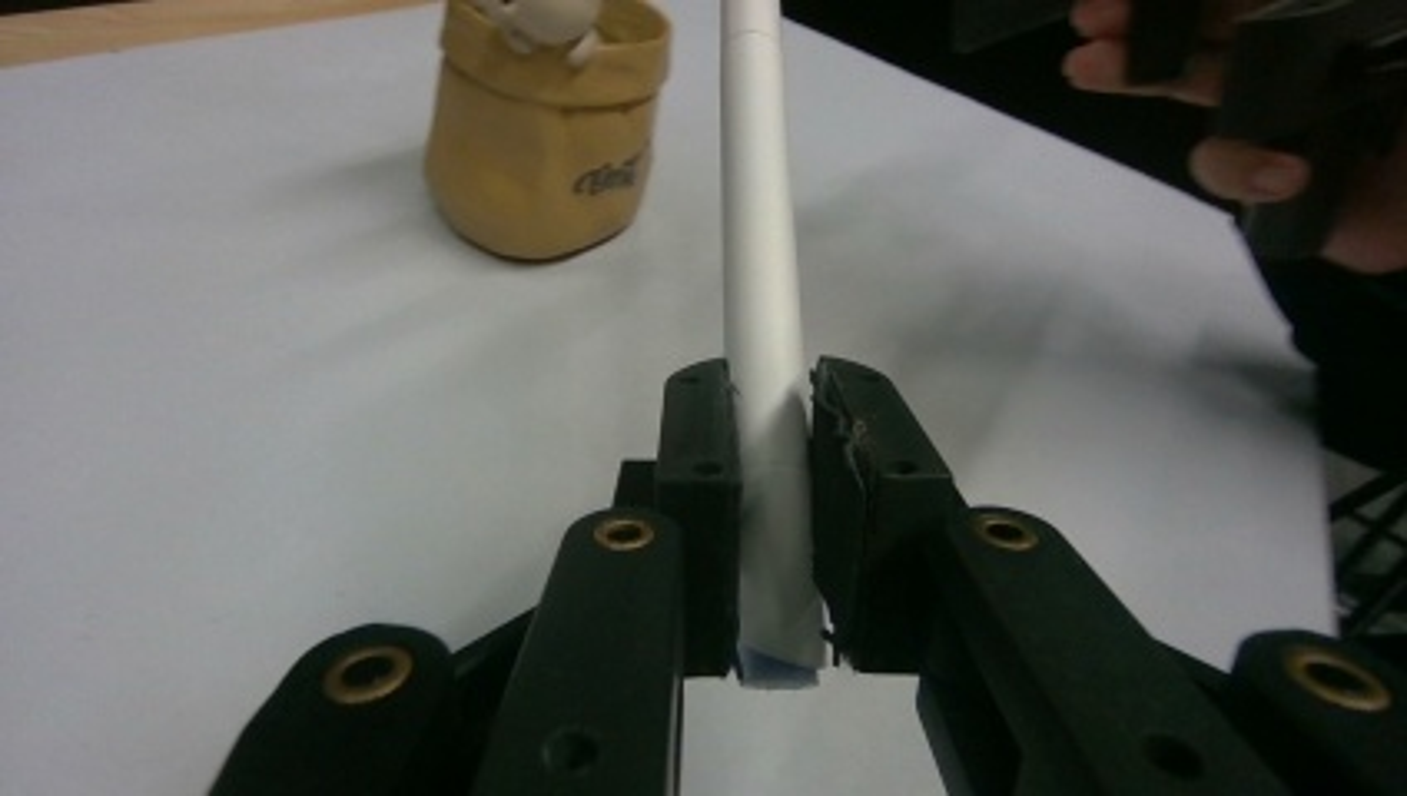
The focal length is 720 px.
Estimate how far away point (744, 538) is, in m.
0.090
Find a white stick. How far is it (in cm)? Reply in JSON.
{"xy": [778, 598], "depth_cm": 8.7}
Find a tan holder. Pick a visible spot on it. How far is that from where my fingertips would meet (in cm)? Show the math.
Where the fingertips would meet: pixel (764, 446), depth ≈ 11.4 cm
Tan holder: pixel (545, 124), depth ≈ 22.9 cm
Forward = object depth − fingertip depth = 22.9 − 11.4 = 11.5 cm
Right of the fingertips ≈ -6.0 cm
Down from the fingertips ≈ -9.5 cm
Total distance = √(forward² + right² + down²) = √(11.5² + (-6.0)² + (-9.5)²) = 16.1 cm
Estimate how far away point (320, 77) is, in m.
0.330
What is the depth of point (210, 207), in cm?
24.9
